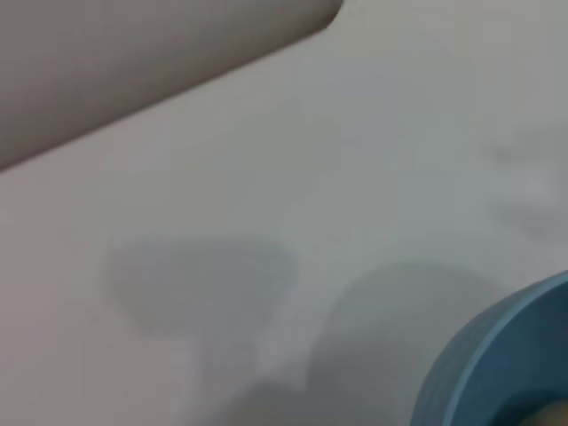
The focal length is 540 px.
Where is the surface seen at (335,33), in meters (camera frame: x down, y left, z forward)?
(-0.140, -0.044, 0.417)

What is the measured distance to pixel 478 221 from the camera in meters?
0.345

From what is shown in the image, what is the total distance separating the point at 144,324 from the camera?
0.296 meters

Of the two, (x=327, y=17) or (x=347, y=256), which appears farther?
(x=327, y=17)

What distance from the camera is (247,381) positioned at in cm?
28.5

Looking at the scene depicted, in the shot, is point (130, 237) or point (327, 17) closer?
point (130, 237)

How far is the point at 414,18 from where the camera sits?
0.431 metres

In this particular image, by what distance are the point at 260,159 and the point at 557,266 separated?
0.644 ft

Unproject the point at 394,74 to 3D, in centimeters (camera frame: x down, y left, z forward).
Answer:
(-10.4, -8.6, 40.1)

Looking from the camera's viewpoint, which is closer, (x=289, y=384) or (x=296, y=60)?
(x=289, y=384)

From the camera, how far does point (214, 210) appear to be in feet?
1.095

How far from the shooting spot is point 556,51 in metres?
0.425

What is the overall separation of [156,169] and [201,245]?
6.1 centimetres

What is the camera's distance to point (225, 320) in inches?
11.83

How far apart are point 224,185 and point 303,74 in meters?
0.111

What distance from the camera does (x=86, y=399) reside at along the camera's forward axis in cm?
27.4

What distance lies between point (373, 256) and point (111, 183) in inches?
6.60

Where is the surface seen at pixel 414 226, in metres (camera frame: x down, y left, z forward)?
(0.007, -0.086, 0.339)

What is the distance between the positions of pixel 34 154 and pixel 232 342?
0.693 feet

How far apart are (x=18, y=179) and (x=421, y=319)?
25.5cm

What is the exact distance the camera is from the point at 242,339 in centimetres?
29.6
